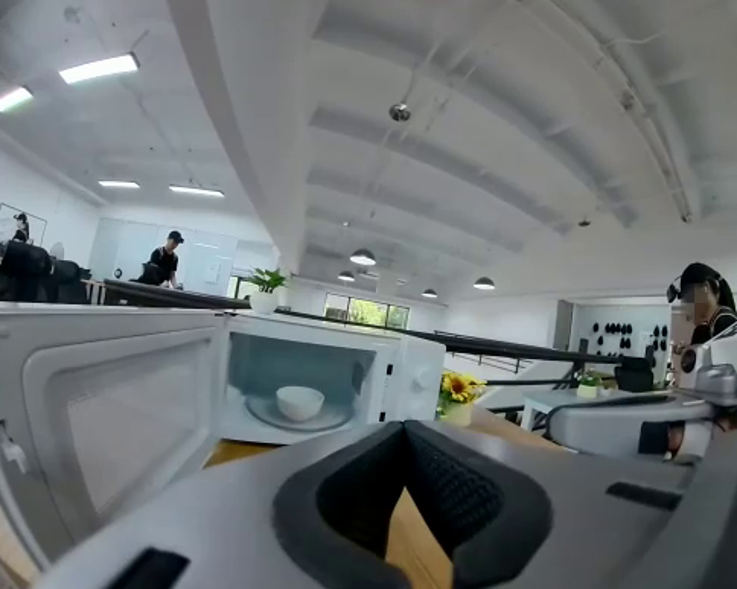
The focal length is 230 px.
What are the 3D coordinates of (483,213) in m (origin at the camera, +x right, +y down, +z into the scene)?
(2.367, -1.747, 4.351)

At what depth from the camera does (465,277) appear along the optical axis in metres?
5.897

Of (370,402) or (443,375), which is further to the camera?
(443,375)

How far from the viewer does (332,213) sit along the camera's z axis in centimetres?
518.4

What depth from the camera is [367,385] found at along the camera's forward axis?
18.64 inches

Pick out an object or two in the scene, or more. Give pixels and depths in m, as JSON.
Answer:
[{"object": "bowl", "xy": [299, 402], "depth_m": 0.443}]

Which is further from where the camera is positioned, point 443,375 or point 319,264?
point 319,264

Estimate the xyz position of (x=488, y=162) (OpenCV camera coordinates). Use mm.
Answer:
(1782, -2105, 3029)

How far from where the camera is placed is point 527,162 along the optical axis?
272.4 cm

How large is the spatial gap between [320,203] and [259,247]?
1587 millimetres

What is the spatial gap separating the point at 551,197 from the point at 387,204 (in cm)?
314.0

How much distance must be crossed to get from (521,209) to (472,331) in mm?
3246

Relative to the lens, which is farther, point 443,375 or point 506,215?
point 506,215

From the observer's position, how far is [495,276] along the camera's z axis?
561.5 centimetres

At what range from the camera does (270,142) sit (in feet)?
6.720

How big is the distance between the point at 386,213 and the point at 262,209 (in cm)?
278.6

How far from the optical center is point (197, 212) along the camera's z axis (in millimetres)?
4206

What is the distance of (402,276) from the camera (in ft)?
19.691
